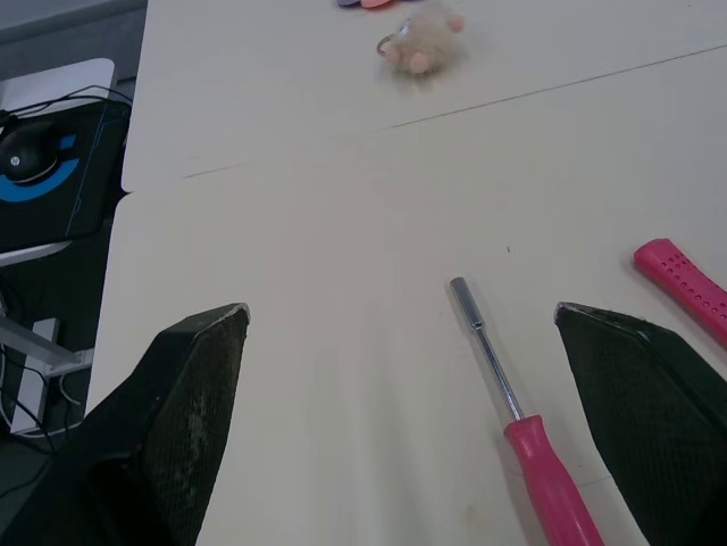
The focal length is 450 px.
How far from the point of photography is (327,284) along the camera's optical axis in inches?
11.41

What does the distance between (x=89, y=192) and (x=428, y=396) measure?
0.56 metres

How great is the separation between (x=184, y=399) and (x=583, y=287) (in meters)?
0.24

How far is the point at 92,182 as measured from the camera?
0.59 m

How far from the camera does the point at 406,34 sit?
14.61 inches

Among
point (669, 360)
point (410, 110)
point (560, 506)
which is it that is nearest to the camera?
point (669, 360)

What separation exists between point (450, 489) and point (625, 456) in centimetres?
15.6

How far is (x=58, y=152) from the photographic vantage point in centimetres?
64.1

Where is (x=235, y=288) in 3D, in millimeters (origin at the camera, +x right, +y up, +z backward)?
(-90, -10, -302)

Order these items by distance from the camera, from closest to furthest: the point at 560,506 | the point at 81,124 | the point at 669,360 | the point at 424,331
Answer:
1. the point at 669,360
2. the point at 560,506
3. the point at 424,331
4. the point at 81,124

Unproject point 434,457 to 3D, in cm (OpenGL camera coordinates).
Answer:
(3.2, -9.2, -22.4)

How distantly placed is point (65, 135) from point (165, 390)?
30.21 inches

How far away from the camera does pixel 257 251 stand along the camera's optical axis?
316mm

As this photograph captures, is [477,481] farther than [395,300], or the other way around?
[395,300]

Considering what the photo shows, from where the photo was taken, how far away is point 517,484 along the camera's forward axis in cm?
20.9

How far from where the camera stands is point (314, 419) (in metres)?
0.24

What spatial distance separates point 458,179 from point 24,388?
3.276 ft

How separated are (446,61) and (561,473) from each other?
344mm

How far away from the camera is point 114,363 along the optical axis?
0.944ft

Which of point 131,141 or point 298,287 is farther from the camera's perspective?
point 131,141

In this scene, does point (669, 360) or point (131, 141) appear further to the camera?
point (131, 141)

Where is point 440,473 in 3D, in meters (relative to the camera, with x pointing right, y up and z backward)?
(0.035, -0.098, -0.219)

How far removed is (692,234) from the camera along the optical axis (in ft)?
0.87
